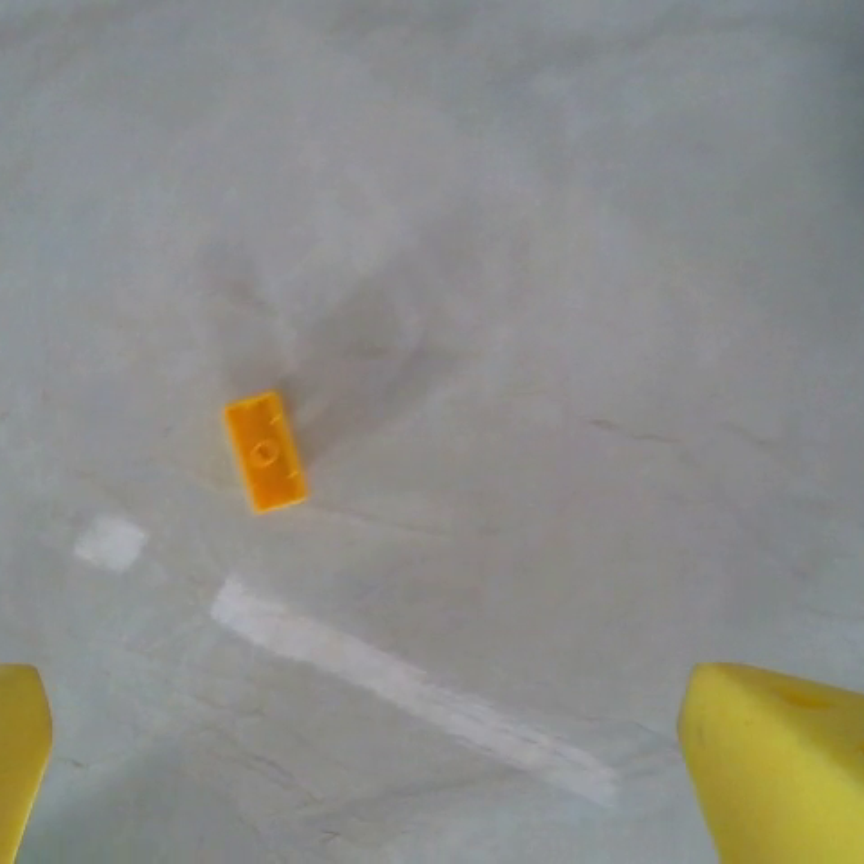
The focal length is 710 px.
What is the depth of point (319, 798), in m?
0.228
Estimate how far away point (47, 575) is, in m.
0.214
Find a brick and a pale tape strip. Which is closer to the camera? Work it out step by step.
Brick: at (265, 452), depth ~ 19.8 cm
Pale tape strip: at (405, 688), depth ~ 22.3 cm
Comparison: 19.8 < 22.3
Closer: brick
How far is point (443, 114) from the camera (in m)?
0.194
